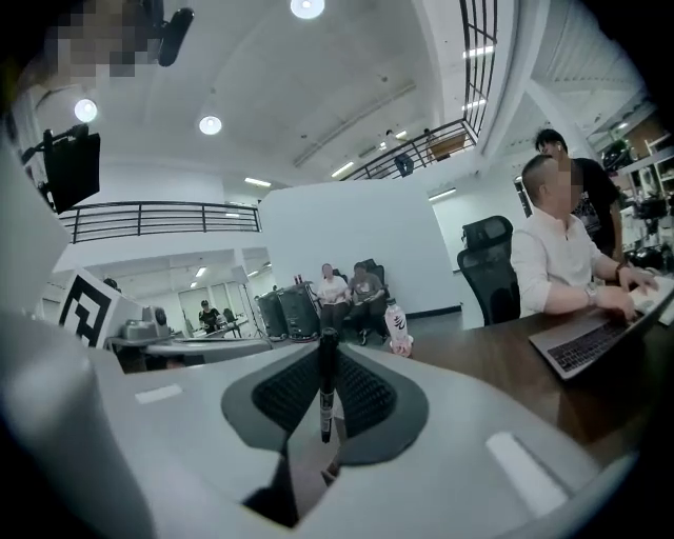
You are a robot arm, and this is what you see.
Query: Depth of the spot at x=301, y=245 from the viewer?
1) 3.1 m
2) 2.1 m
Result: 1) 3.1 m
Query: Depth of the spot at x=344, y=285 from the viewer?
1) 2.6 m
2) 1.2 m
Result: 1) 2.6 m
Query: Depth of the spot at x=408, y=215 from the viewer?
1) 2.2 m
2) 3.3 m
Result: 1) 2.2 m
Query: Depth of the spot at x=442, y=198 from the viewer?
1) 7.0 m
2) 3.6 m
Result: 2) 3.6 m
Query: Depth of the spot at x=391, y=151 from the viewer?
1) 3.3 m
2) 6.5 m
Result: 1) 3.3 m
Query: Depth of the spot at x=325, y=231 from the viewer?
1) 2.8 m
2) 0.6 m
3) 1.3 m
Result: 1) 2.8 m
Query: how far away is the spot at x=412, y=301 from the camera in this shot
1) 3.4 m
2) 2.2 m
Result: 2) 2.2 m
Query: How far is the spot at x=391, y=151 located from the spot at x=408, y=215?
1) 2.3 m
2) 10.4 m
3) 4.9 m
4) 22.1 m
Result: 1) 2.3 m
